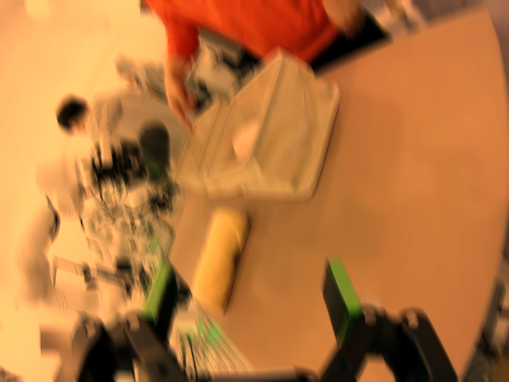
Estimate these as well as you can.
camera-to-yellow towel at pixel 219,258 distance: 598 millimetres.
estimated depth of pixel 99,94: 4469 millimetres.
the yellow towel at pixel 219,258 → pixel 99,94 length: 5129 millimetres.
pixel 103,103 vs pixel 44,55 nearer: Pixel 103,103.
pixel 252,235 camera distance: 607 millimetres.
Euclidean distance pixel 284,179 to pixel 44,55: 5675 millimetres.
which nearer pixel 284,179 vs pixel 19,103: Pixel 284,179.
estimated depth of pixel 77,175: 652 millimetres.
